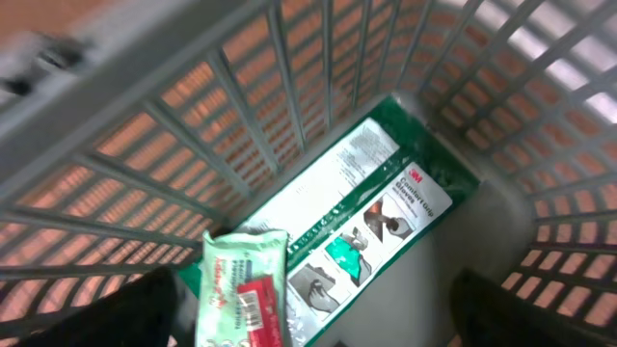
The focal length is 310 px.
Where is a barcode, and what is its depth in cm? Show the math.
Position in the image: (249, 302)
Edge pixels: (246, 292), (256, 329)
Size in pixels = √((256 − 246)² + (329 − 292)²) = 38 px
Actual size ≈ 3.3 cm
Distance = focal length × actual size ÷ size in pixels = 310 × 3.3 ÷ 38 = 26.9 cm
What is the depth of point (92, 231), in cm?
17.5
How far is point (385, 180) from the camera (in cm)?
33.8
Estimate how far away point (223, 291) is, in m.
0.287
